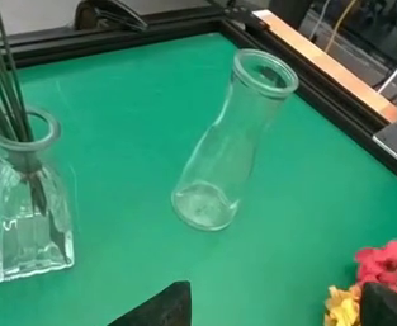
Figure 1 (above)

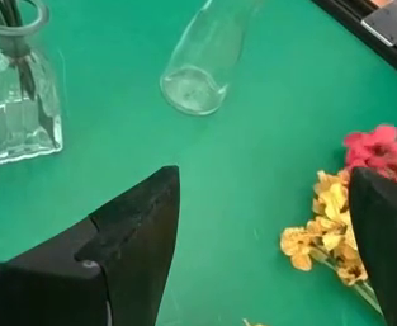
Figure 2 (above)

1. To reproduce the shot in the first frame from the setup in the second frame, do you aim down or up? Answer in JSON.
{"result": "up"}
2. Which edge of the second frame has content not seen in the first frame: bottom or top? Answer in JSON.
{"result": "bottom"}
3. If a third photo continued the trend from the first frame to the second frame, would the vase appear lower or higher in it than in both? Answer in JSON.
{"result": "higher"}
